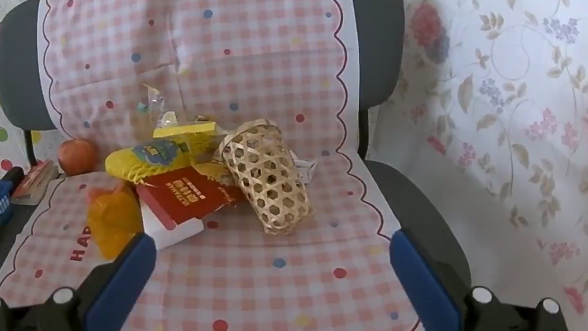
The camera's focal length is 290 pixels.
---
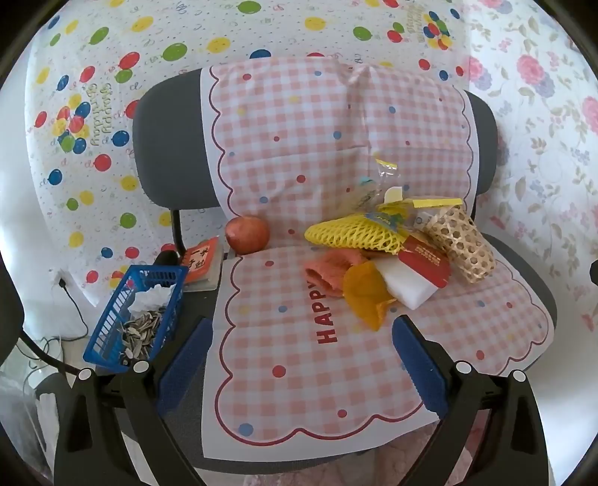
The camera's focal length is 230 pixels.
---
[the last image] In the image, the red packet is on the right.
